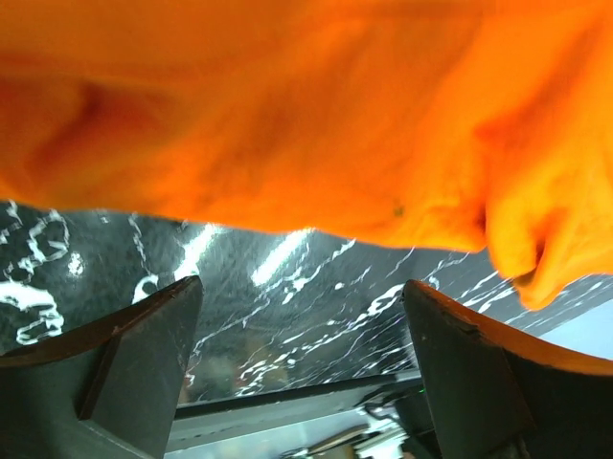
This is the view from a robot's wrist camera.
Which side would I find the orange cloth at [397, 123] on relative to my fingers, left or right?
right
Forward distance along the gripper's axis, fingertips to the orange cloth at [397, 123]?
1.0 cm
